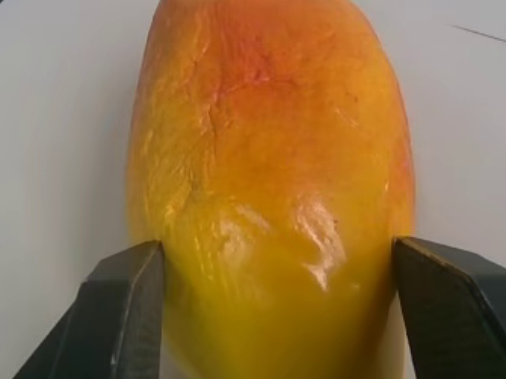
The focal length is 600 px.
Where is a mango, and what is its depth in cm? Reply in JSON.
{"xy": [265, 191], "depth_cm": 9.0}
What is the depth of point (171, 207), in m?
0.095
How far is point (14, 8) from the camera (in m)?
0.207
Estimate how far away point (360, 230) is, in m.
0.092
